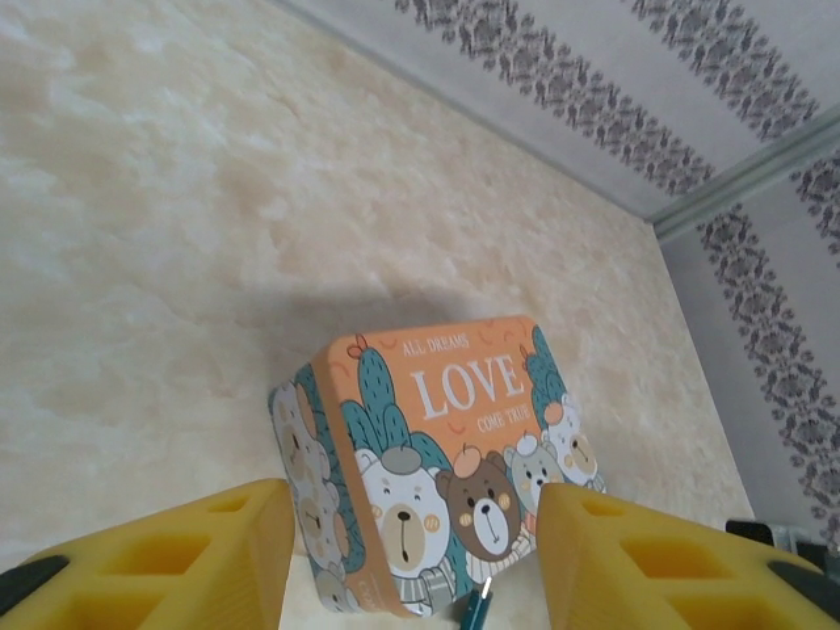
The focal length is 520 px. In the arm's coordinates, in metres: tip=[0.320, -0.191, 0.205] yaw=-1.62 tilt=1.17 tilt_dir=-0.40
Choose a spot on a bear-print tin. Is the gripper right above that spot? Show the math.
Bear-print tin: pixel (424, 439)
Where the gripper would land: (137, 592)
Error right in the picture ≈ 0.094 m
Error up in the picture ≈ 0.068 m
Picture right, in the arm's axes = (cos(yaw), sin(yaw)) = (cos(-1.62), sin(-1.62)) = (-0.049, -0.999)
Picture up, in the arm's axes = (-sin(yaw), cos(yaw)) = (0.999, -0.049)
Move = error right * picture right + error up * picture up = 0.094 * (-0.049, -0.999) + 0.068 * (0.999, -0.049) = (0.063, -0.097) m
Goal = tip + move = (0.320, -0.191) + (0.063, -0.097) = (0.383, -0.288) m
Distance to move = sqrt(0.063^2 + (-0.097)^2) = 0.116 m
Lined up (within 0.02 m)? 0.116 >= 0.02, so no
